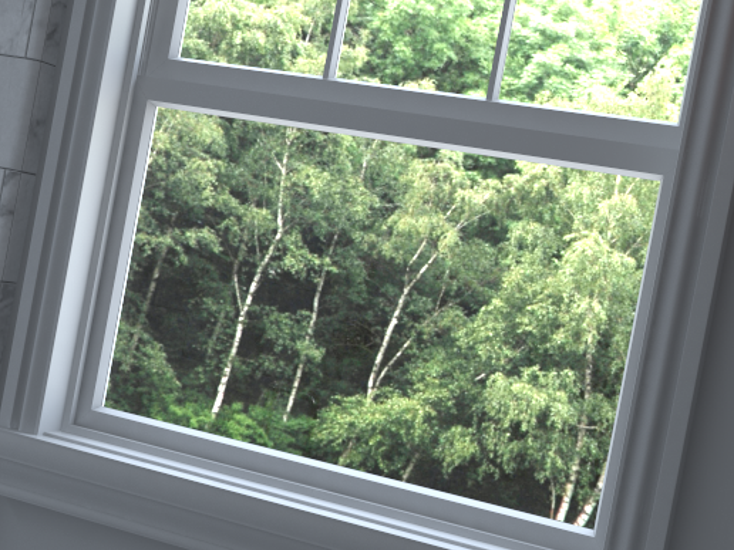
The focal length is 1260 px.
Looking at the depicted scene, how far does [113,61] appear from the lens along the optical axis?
1.87 m

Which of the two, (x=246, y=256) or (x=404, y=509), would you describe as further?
(x=246, y=256)

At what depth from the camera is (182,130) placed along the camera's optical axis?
1439 cm

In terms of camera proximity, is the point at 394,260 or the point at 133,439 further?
the point at 394,260

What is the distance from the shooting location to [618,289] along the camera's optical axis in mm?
13746

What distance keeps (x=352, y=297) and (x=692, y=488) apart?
12.6m

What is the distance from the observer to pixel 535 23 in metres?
14.5

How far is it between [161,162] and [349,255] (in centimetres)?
230

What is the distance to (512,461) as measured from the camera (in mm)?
13579

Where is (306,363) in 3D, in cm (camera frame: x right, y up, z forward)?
(-65, -97, 1397)

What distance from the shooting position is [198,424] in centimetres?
1389

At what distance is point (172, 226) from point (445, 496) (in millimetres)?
12789

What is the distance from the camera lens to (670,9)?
14.3 metres

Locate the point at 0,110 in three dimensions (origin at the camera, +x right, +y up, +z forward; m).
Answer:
(-1.42, 0.64, 5.12)

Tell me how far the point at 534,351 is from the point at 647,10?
4.17 m

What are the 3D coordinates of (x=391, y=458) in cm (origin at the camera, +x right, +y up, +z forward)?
(27, -200, 1374)

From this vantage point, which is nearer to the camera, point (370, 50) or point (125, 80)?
point (125, 80)

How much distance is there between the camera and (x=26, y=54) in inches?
74.7

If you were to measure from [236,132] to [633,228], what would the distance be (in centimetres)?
456

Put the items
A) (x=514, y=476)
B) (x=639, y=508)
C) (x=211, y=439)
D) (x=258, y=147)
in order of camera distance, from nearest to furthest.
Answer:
(x=639, y=508)
(x=211, y=439)
(x=514, y=476)
(x=258, y=147)

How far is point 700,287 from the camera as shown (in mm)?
1452

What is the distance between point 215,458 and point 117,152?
18.5 inches

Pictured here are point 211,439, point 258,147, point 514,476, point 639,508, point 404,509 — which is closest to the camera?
point 639,508
